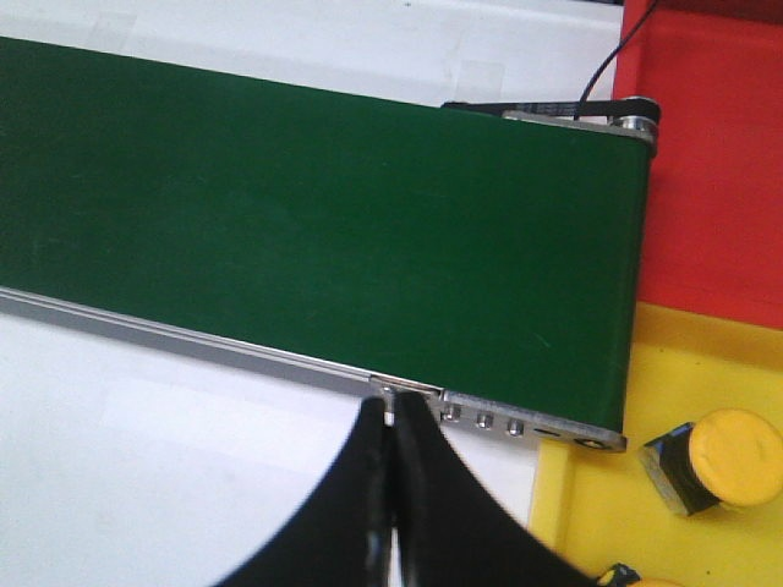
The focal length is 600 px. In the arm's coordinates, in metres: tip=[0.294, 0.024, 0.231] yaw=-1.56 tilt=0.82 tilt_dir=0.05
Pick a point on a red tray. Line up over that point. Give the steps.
Red tray: at (711, 67)
Spot straight below the gripper: (419, 515)
Offset right in the picture ≈ 0.203 m
Offset up in the picture ≈ 0.280 m
Picture right, in the arm's axes = (cos(yaw), sin(yaw)) = (cos(-1.56), sin(-1.56)) = (0.011, -1.000)
Picture up, in the arm's axes = (-sin(yaw), cos(yaw)) = (1.000, 0.011)
Move = offset right × picture right + offset up × picture up = 0.203 × (0.011, -1.000) + 0.280 × (1.000, 0.011) = (0.282, -0.200) m
Target = tip + move = (0.294, 0.024) + (0.282, -0.200) = (0.576, -0.176) m
Length of the move = √(0.282² + (-0.200)²) = 0.346 m
Lined up already (within 0.02 m)? 0.346 ≥ 0.02, so no
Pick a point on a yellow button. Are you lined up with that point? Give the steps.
Yellow button: at (735, 446)
Spot straight below the gripper: (419, 515)
Offset right in the picture ≈ 0.127 m
Offset up in the picture ≈ 0.023 m
Picture right, in the arm's axes = (cos(yaw), sin(yaw)) = (cos(-1.56), sin(-1.56)) = (0.011, -1.000)
Picture up, in the arm's axes = (-sin(yaw), cos(yaw)) = (1.000, 0.011)
Move = offset right × picture right + offset up × picture up = 0.127 × (0.011, -1.000) + 0.023 × (1.000, 0.011) = (0.024, -0.127) m
Target = tip + move = (0.294, 0.024) + (0.024, -0.127) = (0.318, -0.103) m
Length of the move = √(0.024² + (-0.127)²) = 0.129 m
Lined up (within 0.02 m)? 0.129 ≥ 0.02, so no
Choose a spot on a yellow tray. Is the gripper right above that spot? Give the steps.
Yellow tray: at (600, 513)
Spot straight below the gripper: (419, 515)
Offset right in the picture ≈ 0.090 m
Offset up in the picture ≈ 0.005 m
Picture right, in the arm's axes = (cos(yaw), sin(yaw)) = (cos(-1.56), sin(-1.56)) = (0.011, -1.000)
Picture up, in the arm's axes = (-sin(yaw), cos(yaw)) = (1.000, 0.011)
Move = offset right × picture right + offset up × picture up = 0.090 × (0.011, -1.000) + 0.005 × (1.000, 0.011) = (0.006, -0.090) m
Target = tip + move = (0.294, 0.024) + (0.006, -0.090) = (0.300, -0.066) m
Length of the move = √(0.006² + (-0.090)²) = 0.090 m
Lined up (within 0.02 m)? 0.090 ≥ 0.02, so no
